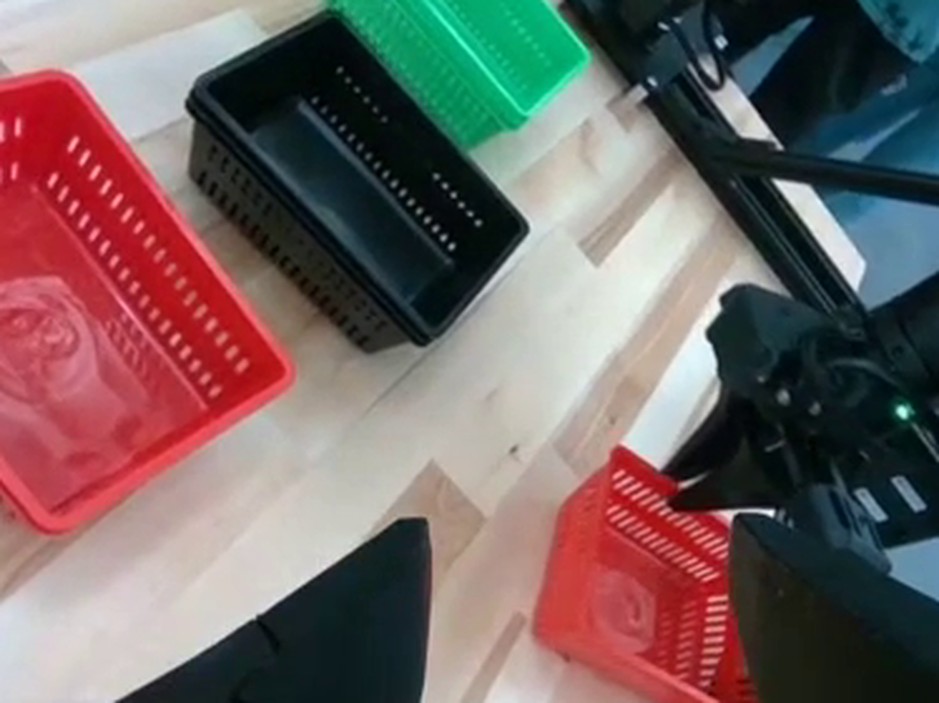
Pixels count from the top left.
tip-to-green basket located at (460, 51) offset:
left by 0.04 m; up by 0.09 m; forward by 0.42 m
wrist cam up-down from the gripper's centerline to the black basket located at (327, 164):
up by 0.03 m
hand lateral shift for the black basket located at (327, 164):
left by 0.11 m
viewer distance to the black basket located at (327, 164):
0.46 m
